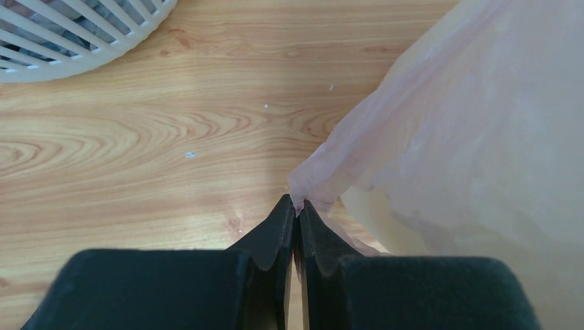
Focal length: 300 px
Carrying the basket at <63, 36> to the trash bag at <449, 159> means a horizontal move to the right in the frame.
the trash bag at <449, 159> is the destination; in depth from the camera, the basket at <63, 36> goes farther
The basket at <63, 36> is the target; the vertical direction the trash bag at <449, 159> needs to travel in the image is up.
